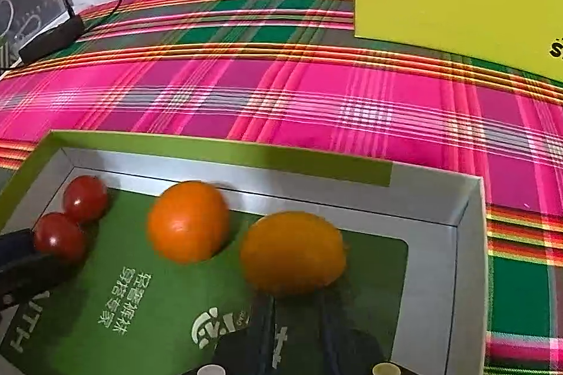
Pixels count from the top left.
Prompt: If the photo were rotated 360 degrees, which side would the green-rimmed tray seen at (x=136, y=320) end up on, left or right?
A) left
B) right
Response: A) left

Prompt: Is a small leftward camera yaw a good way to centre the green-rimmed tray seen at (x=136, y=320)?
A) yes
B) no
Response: A) yes

